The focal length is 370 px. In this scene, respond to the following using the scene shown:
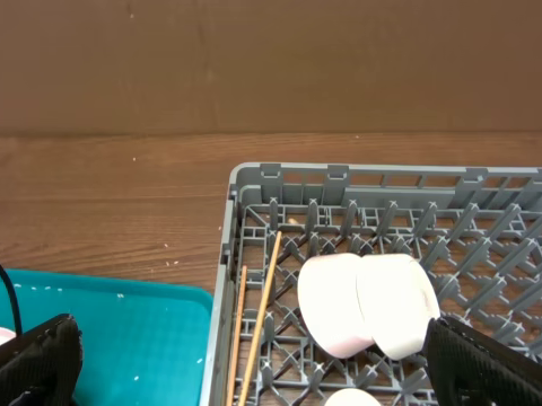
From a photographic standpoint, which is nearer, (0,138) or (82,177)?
(82,177)

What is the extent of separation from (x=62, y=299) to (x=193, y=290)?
0.625ft

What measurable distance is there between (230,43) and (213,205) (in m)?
0.261

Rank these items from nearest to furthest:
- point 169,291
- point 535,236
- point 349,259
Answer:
point 349,259
point 169,291
point 535,236

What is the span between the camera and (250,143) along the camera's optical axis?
2.304 feet

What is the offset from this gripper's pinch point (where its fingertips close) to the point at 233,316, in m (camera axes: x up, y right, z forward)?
(-0.112, -0.044, 0.377)

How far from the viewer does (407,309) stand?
14.83 inches

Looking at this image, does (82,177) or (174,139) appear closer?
(82,177)

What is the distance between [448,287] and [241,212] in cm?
29.5

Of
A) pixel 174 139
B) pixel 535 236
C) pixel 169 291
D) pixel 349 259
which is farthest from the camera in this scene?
pixel 174 139

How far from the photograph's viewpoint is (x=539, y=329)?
47.5 cm

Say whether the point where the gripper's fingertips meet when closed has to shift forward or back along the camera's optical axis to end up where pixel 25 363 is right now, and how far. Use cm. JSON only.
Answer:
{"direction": "back", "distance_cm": 2.4}

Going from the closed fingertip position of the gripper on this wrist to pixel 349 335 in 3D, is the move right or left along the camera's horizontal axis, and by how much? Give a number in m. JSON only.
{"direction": "right", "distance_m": 0.086}

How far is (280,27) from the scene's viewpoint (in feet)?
1.817

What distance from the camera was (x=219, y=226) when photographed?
1.921 ft

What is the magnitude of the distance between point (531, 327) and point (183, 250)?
478 millimetres

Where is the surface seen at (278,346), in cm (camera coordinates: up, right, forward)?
(-17.8, 0.9, 45.5)

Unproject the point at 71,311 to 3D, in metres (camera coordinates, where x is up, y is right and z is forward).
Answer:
(-0.152, -0.277, 0.494)

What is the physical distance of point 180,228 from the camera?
22.95 inches

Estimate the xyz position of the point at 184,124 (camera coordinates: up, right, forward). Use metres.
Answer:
(0.152, -0.168, 0.704)

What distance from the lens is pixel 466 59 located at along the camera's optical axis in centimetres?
59.6

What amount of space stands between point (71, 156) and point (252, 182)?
39.0cm

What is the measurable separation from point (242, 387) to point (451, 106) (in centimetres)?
57.9

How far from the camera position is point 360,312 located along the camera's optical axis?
38.4 centimetres

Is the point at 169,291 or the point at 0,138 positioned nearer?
the point at 169,291

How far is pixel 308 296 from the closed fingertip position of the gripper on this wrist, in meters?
0.313

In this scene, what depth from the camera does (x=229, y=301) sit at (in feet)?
1.459
